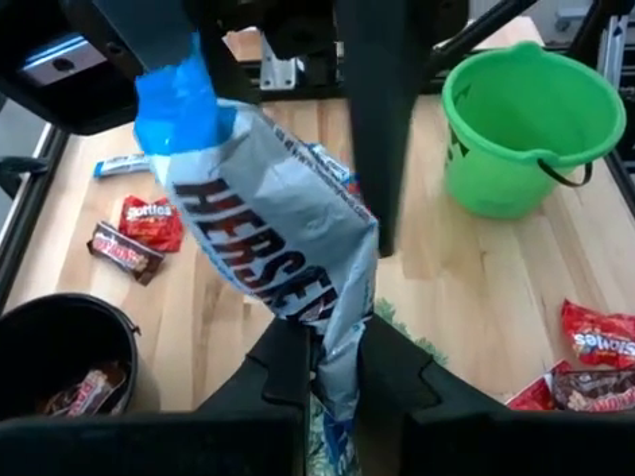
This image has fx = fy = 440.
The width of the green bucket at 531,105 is 6.1in.
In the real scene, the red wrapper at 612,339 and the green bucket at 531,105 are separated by 10.4in, point to point.
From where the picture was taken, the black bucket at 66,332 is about 15.4in away.
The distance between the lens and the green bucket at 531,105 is 19.5in.
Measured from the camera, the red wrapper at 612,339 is 16.3in away.
